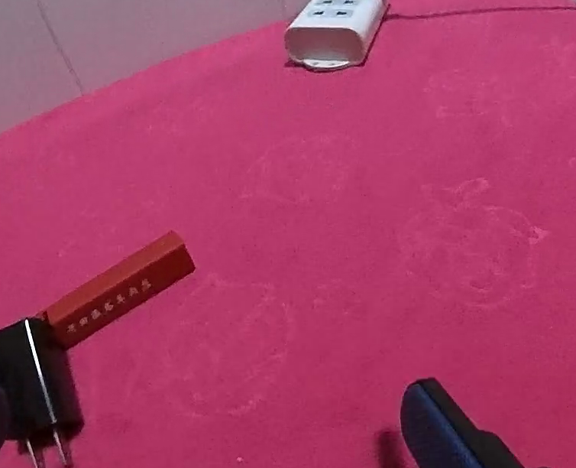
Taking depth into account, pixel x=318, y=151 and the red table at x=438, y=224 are 8.0 cm apart.
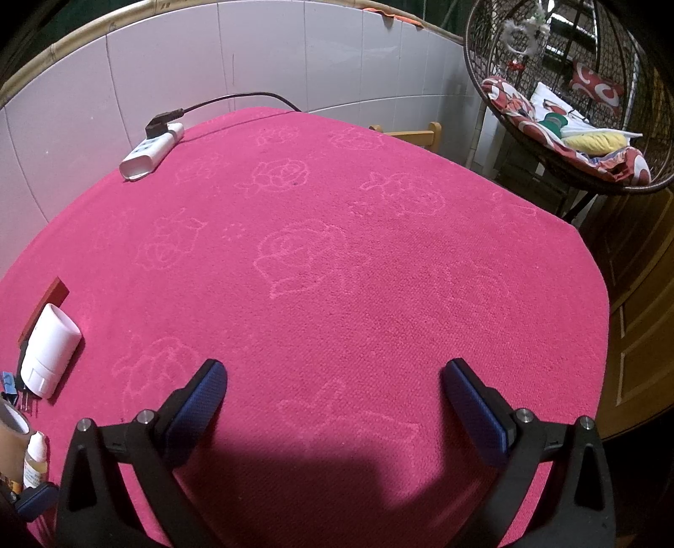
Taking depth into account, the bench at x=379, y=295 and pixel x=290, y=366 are 6.1 cm apart.
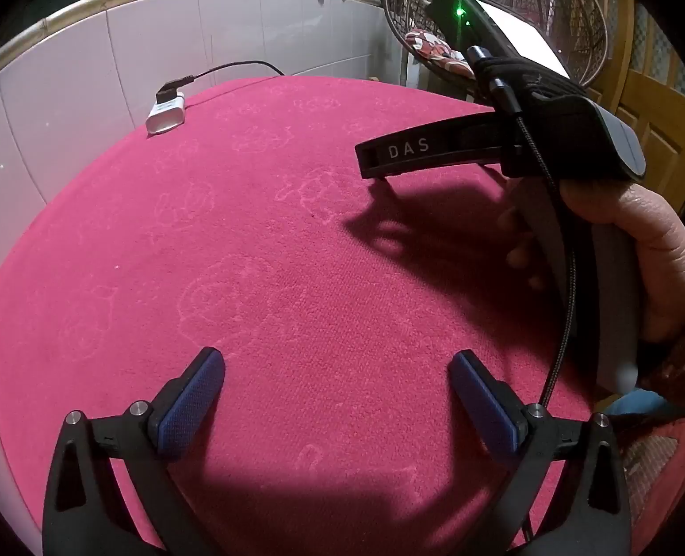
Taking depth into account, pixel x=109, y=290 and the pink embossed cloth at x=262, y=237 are 11.1 cm apart.
